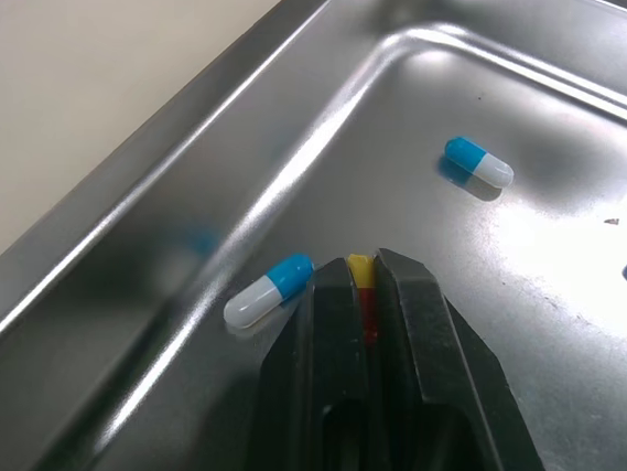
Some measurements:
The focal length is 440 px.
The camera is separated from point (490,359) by 7 cm.
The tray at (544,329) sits 10 cm from the camera.
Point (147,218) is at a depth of 9 cm.
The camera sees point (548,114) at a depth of 14 cm.
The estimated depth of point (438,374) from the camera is 6 cm.
